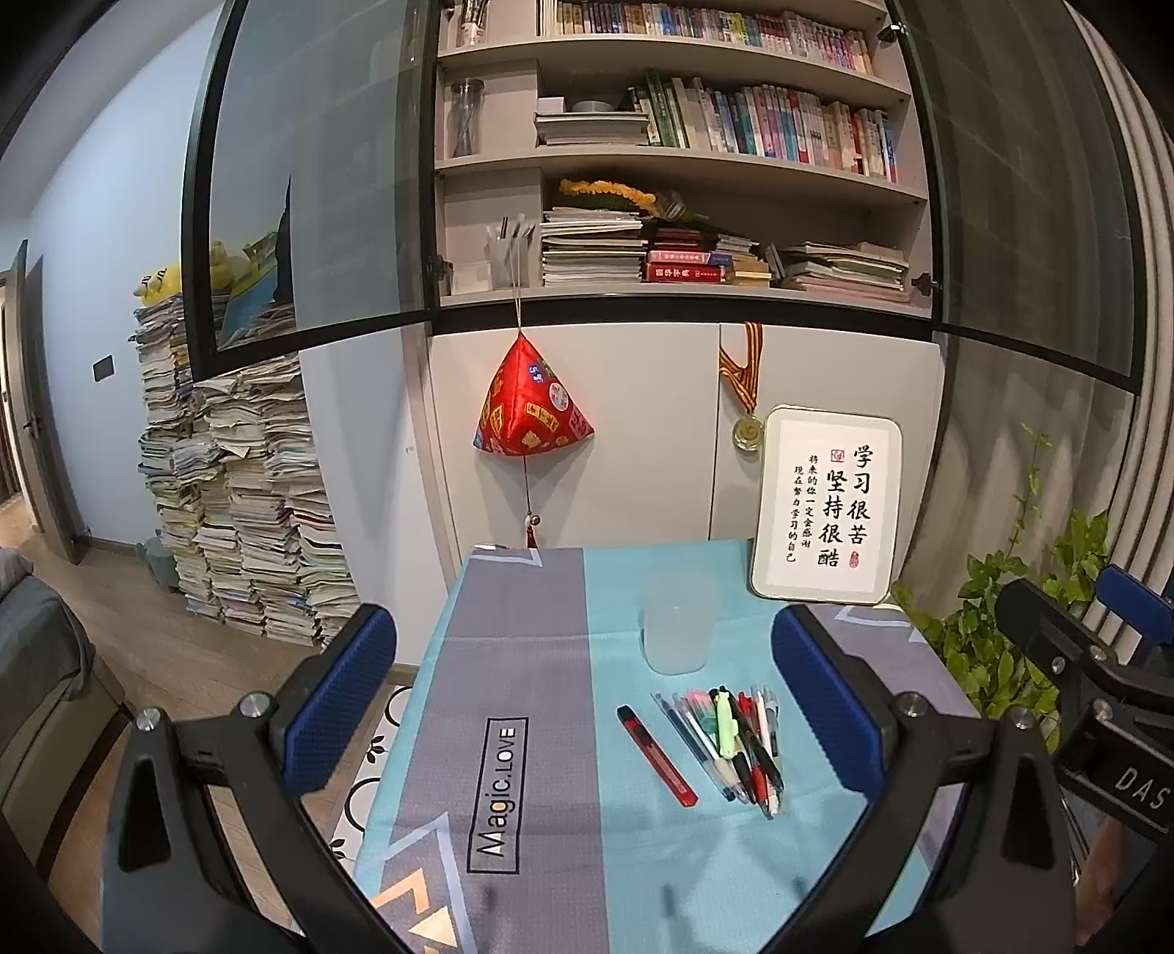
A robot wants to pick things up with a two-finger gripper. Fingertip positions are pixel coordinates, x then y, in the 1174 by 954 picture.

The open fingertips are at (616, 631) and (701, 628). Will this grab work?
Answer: No

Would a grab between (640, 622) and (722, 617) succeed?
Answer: Yes

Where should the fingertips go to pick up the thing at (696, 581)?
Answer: [[634, 608], [721, 614]]

